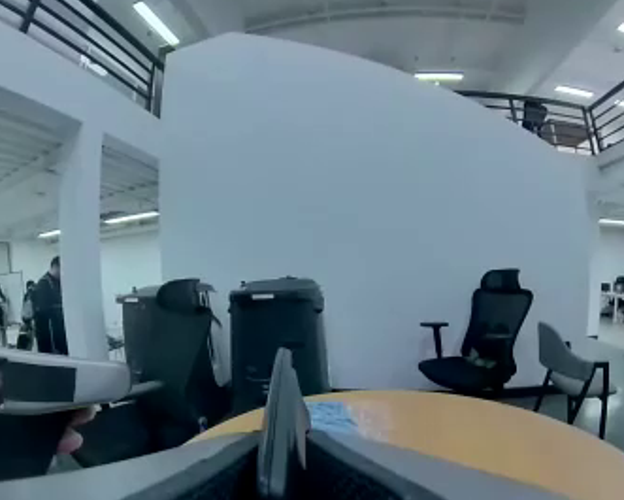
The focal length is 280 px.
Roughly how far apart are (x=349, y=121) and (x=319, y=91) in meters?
0.383

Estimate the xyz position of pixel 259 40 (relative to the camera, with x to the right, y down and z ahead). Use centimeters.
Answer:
(-46.6, -199.1, 241.1)

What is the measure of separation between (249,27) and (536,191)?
5429mm

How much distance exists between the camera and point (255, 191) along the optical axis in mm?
2308

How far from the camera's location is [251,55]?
240.6 centimetres

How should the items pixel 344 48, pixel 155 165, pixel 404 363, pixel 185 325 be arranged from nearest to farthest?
pixel 185 325 → pixel 404 363 → pixel 155 165 → pixel 344 48

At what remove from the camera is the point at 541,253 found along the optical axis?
2021mm

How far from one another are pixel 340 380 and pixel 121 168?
10.917 feet

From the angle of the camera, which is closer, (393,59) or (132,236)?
(132,236)

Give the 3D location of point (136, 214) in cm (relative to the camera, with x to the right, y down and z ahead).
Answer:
(-259.2, -59.4, 384.0)

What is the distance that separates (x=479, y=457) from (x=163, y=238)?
2642 millimetres

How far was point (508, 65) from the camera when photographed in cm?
504.2

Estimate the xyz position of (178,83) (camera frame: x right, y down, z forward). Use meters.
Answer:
(-1.277, -1.666, 2.489)

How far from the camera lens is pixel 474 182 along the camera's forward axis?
211.1 cm

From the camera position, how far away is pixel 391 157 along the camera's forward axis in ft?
7.198

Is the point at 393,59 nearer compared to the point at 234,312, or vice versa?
the point at 234,312

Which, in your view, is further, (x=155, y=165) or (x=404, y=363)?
(x=155, y=165)

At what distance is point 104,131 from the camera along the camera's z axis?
6.028 feet

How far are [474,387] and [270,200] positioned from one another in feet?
6.407

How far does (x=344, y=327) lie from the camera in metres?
2.152

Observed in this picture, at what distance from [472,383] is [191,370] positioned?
1.543 m

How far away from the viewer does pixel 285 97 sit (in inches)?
91.81

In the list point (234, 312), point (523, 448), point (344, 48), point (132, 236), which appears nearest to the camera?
point (523, 448)
